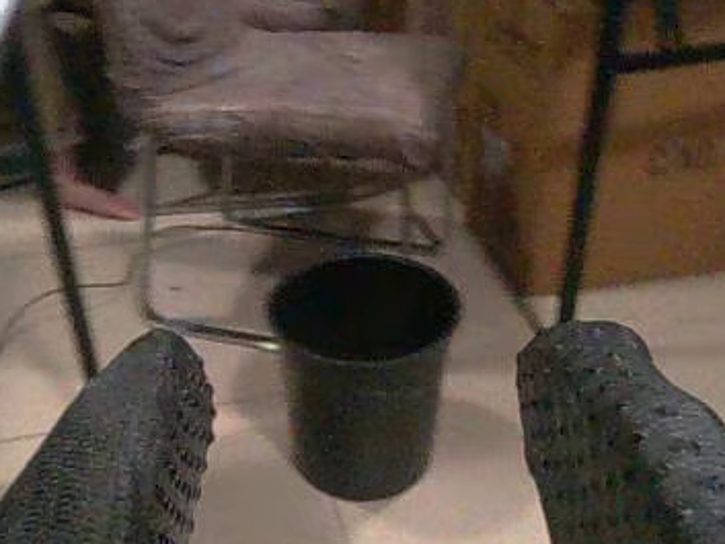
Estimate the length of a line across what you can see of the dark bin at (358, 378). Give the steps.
Physical span ≈ 19.1 cm
Edge pixels: (289, 391), (442, 363)
Span in pixels = √((442 - 289)² + (391 - 363)²) = 156 px
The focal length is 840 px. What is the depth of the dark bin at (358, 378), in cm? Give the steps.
Depth = focal length · physical span / span in pixels = 840 · 19.1 / 156 = 102.8 cm
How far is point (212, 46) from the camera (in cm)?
133.4
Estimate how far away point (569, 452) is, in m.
0.087
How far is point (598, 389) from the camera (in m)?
0.084
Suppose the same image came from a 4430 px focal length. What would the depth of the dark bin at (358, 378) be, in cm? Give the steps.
Depth = focal length · physical span / span in pixels = 4430 · 19.1 / 156 = 542.4 cm
